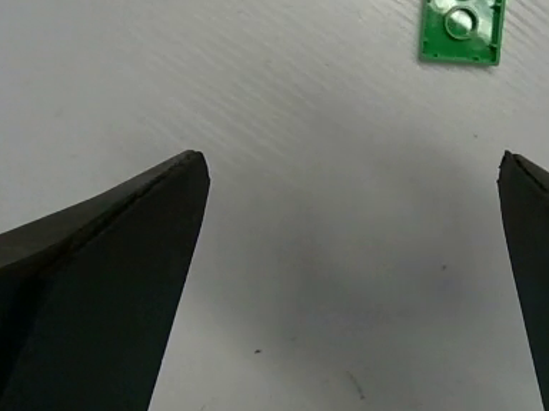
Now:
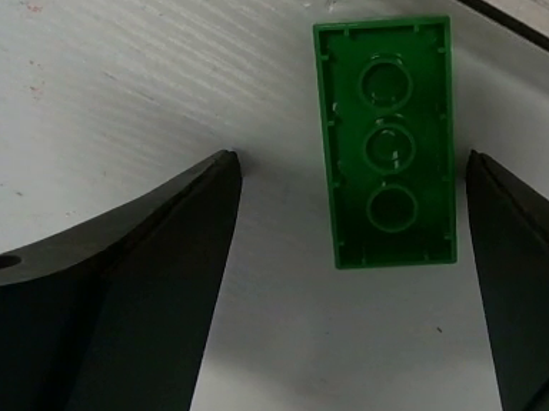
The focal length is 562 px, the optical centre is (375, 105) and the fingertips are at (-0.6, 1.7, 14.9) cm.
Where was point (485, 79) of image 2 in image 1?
out of view
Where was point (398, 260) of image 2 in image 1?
[460, 56]
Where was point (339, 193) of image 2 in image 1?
[428, 7]
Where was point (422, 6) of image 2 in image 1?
out of view
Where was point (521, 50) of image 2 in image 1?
out of view
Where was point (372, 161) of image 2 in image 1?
out of view
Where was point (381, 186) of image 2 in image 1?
[455, 7]
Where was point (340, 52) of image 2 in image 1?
out of view
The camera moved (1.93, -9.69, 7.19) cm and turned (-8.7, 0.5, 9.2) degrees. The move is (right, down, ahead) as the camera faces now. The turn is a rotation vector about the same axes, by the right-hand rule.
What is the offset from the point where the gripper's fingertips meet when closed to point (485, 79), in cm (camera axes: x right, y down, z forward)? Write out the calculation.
Same point in image 1: out of view, so can't triangulate
Depth ≈ 14.5 cm
Right of the camera = (x - centre x) * depth / focal length = (485 - 375) * 14.5 / 562 = 2.8 cm
Down from the camera = (y - centre y) * depth / focal length = (79 - 105) * 14.5 / 562 = -0.7 cm
Offset = (right, down, depth) - fingertips = (2.8, -0.7, 14.5) - (-0.6, 1.7, 14.9) = (3.4, -2.4, -0.4) cm
Between the fingers? no
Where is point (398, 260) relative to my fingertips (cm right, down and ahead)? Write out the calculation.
Same point in image 1: (460, 56)
Lens distortion: small
Corrected for the turn = (460, 56) rotated by (8.7, -0.5, -9.2) degrees = (441, -44)
Disparity in y = -44 - 260 = -304 px
Pixels from centre = -44 - 105 = -149 px
Depth = (focal length * move down - pixels from centre * move ahead) / disparity = (562 * (-9.69) - (-149) * 7.19) / (-304) = (-5445.78 - (-1071.31)) / (-304) = -4374.47 / (-304) = 14.4 cm
Right of the camera = (x - centre x) * depth / focal length = (398 - 375) * 14.4 / 562 = 0.6 cm
Down from the camera = (y - centre y) * depth / focal length = (260 - 105) * 14.4 / 562 = 4.0 cm
Offset = (right, down, depth) - fingertips = (0.6, 4.0, 14.4) - (-0.6, 1.7, 14.9) = (1.2, 2.3, -0.5) cm
Between the fingers? maybe
